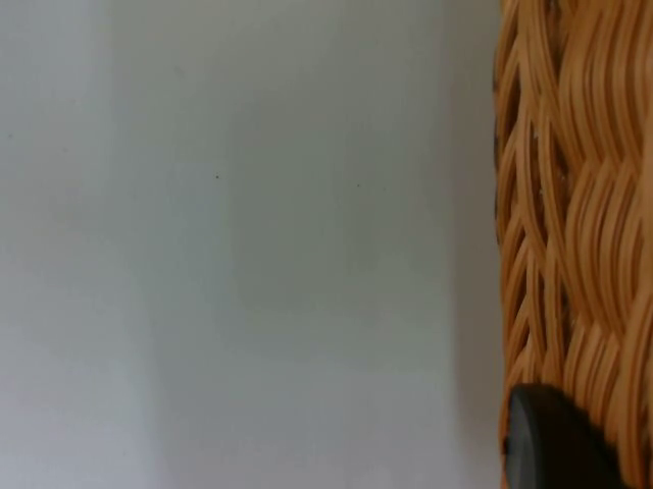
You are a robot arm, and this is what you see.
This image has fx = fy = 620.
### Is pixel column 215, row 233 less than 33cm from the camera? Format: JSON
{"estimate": true}

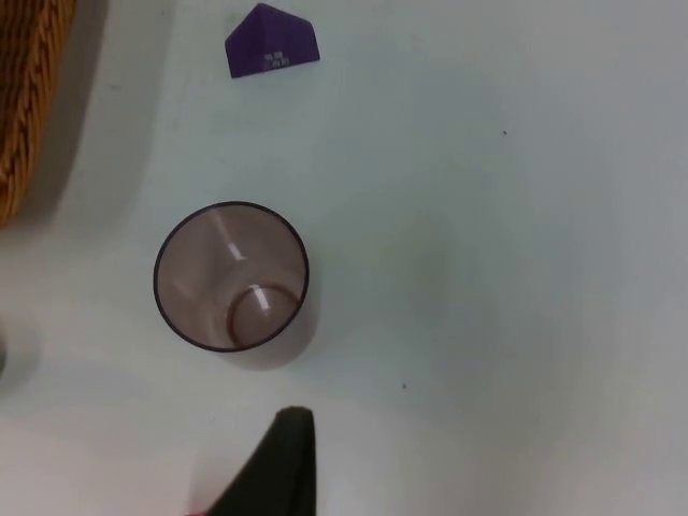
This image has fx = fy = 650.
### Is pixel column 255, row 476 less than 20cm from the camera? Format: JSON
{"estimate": true}

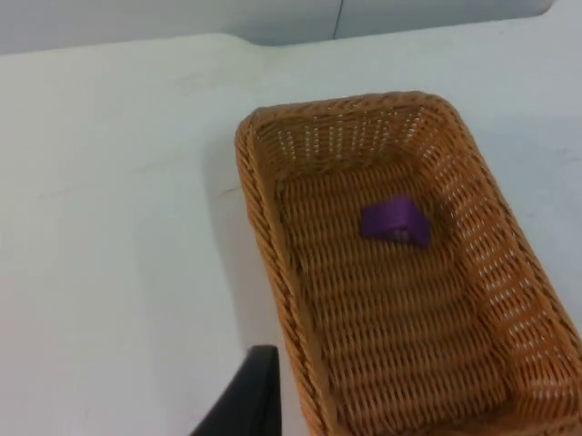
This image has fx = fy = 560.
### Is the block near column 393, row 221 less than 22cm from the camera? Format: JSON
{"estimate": false}

